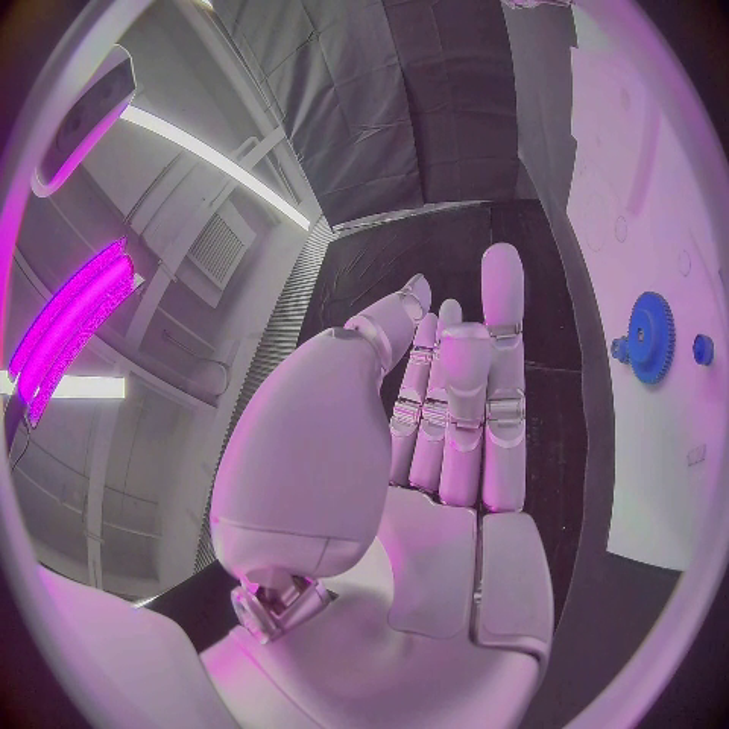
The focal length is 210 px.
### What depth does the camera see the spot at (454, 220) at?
About 92.4 cm from the camera.

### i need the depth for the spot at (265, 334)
129.9 cm from the camera.

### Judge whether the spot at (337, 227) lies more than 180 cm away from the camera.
No

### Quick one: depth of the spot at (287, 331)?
About 117.6 cm.

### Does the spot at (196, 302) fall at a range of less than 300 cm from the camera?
Yes

